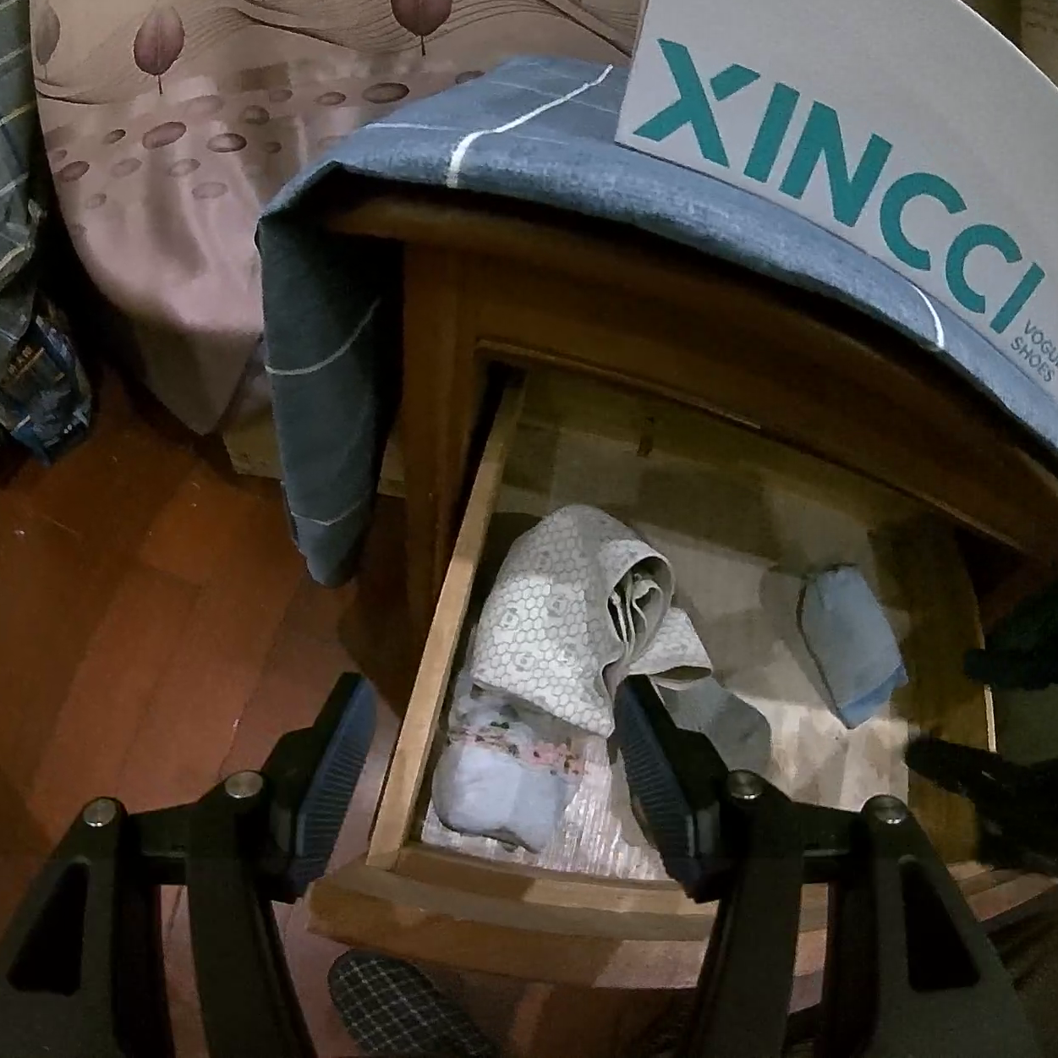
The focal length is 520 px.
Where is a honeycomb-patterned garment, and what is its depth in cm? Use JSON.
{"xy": [578, 613], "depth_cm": 20.5}
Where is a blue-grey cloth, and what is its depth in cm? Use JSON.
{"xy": [532, 128], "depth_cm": 12.1}
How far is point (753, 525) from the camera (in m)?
0.336
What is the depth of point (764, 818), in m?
0.063
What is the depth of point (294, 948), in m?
0.349
